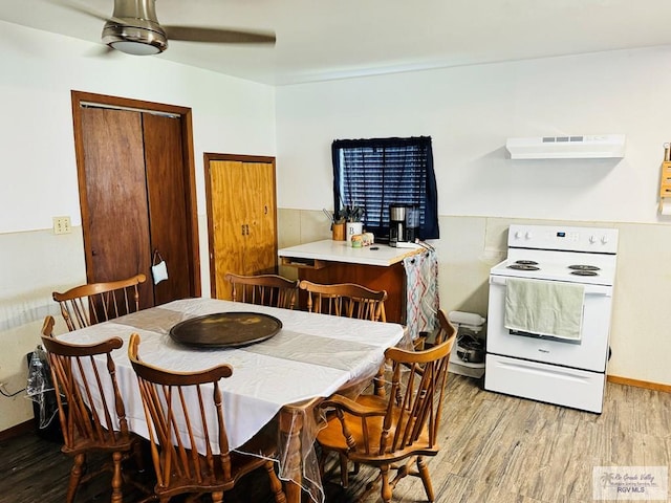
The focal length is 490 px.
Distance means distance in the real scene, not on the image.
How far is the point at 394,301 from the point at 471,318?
2.15 feet

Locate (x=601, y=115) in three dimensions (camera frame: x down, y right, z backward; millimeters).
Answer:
(-937, 1834, -3395)

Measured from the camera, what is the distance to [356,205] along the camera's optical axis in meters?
4.36

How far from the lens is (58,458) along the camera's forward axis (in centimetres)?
264

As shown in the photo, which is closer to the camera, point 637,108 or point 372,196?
point 637,108

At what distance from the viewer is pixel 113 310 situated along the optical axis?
3395 mm

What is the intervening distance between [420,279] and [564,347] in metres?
1.11

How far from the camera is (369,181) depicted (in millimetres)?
4348

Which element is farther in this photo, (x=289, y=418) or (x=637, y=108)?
(x=637, y=108)

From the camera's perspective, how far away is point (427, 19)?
2.66m

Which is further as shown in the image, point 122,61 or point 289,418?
point 122,61

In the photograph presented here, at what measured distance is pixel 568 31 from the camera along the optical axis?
2.88 m

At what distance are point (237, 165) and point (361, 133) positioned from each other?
1.12 metres

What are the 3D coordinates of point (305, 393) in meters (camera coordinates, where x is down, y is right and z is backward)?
(0.48, -0.10, -1.67)

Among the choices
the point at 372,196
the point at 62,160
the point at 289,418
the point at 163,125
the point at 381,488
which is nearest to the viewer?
the point at 289,418

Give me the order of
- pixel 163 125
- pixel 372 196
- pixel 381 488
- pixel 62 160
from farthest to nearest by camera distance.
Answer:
1. pixel 372 196
2. pixel 163 125
3. pixel 62 160
4. pixel 381 488

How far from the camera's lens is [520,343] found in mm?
3238

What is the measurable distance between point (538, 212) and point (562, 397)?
4.36 feet

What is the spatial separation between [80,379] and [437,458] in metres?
1.80

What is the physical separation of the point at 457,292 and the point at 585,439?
4.93 ft

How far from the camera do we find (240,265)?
4.41 metres

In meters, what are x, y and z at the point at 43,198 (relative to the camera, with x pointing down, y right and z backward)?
(-0.31, -1.72, -2.89)

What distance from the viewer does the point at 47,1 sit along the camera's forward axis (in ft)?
7.73
